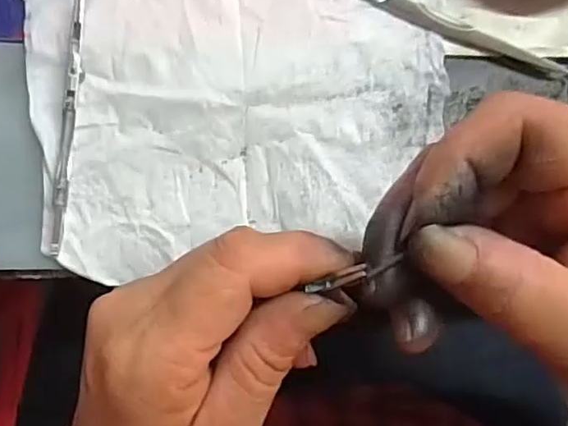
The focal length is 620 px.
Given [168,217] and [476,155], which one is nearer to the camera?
[476,155]

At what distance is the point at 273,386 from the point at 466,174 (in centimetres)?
8.4

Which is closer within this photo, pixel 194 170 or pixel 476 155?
pixel 476 155

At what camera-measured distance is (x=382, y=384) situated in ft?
1.27

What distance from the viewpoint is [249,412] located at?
18.3cm

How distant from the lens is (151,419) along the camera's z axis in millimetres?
167

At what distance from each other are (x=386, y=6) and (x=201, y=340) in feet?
0.57

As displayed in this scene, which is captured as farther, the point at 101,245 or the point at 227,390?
the point at 101,245

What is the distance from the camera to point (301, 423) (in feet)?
1.18

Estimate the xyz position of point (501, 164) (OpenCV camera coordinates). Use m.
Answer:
(0.055, -0.012, 0.161)

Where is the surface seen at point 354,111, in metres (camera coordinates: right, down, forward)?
(0.029, -0.043, 0.266)

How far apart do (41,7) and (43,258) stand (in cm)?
10.3

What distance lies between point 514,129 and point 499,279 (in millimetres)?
38

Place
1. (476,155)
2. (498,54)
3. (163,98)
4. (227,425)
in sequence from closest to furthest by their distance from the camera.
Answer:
(476,155), (227,425), (163,98), (498,54)

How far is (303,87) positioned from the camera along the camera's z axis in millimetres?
262

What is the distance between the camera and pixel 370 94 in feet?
0.88

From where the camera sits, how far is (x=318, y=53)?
0.862ft

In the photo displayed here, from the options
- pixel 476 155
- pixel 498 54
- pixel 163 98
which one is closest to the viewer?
pixel 476 155

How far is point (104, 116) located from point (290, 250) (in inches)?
4.73

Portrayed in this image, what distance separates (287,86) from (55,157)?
0.10 m

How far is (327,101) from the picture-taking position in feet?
0.87

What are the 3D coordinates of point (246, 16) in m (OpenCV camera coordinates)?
(-0.016, -0.082, 0.260)

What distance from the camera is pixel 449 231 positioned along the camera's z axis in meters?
0.16
